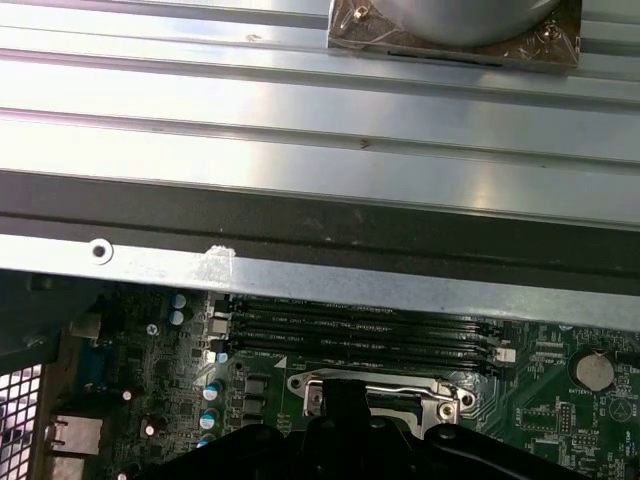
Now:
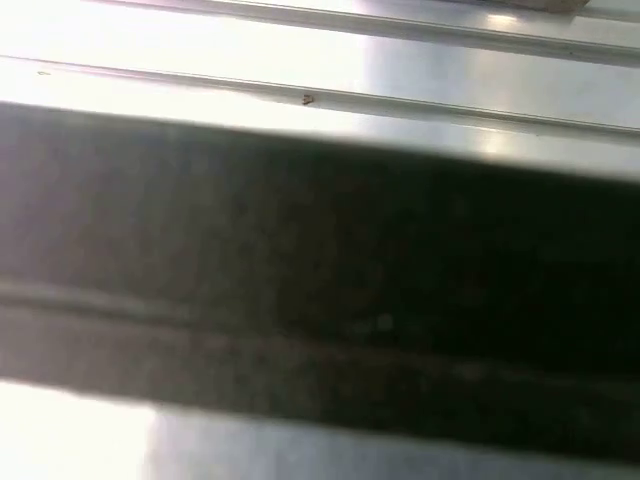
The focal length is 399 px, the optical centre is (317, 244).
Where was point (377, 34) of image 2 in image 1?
[414, 93]
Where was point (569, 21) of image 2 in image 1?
[564, 80]
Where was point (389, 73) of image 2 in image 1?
[425, 123]
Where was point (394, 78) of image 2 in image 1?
[429, 127]
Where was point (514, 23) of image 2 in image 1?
[520, 82]
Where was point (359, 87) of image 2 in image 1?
[401, 134]
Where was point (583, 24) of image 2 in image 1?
[576, 82]
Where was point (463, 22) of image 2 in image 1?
[481, 82]
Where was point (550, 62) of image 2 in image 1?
[550, 111]
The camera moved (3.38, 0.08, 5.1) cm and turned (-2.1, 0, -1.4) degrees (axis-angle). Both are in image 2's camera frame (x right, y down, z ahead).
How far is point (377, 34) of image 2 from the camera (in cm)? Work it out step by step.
Same point in image 1: (414, 93)
Lens distortion: small
With the camera's turn undone = (414, 93) rotated by (2.1, 0, 1.4) degrees = (419, 79)
Parallax in y = 79 - 34 = 45 px
Pixels from centre = 79 - 244 = -165 px
Depth = (focal length * move down - pixels from centre * move ahead) / parallax = (399 * 0.08 - (-165) * 5.1) / 45 = (31.92 - (-841.5)) / 45 = 873.42 / 45 = 19.4 cm
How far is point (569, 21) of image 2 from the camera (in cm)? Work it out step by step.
Same point in image 1: (564, 80)
Lens distortion: small
With the camera's turn undone = (564, 80) rotated by (2.1, 0, 1.4) degrees = (572, 69)
Parallax in y = 69 - 21 = 48 px
Pixels from centre = 69 - 244 = -175 px
Depth = (focal length * move down - pixels from centre * move ahead) / parallax = (399 * 0.08 - (-175) * 5.1) / 48 = (31.92 - (-892.5)) / 48 = 924.42 / 48 = 19.3 cm
